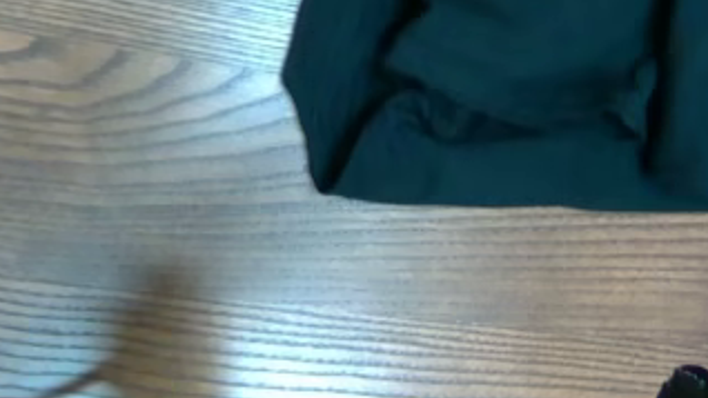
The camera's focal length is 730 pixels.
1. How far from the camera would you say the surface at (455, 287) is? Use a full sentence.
The camera sees the surface at (455, 287) at a depth of 40.9 centimeters.
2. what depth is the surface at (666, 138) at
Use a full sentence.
The camera depth at the surface at (666, 138) is 38.6 centimeters.
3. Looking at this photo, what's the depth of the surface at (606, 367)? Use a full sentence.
The surface at (606, 367) has a depth from the camera of 44.1 centimeters.
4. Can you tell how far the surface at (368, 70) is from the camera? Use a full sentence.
The distance from the camera to the surface at (368, 70) is 36.9 centimeters.
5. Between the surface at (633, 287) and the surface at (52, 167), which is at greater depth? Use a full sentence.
Of the surface at (633, 287) and the surface at (52, 167), the one farther from the camera is the surface at (633, 287).
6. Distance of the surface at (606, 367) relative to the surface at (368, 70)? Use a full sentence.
Measured in 3D, the distance from the surface at (368, 70) to the surface at (606, 367) is 22.8 centimeters.
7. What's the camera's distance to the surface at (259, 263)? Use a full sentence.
The distance from the camera to the surface at (259, 263) is 38.2 centimeters.
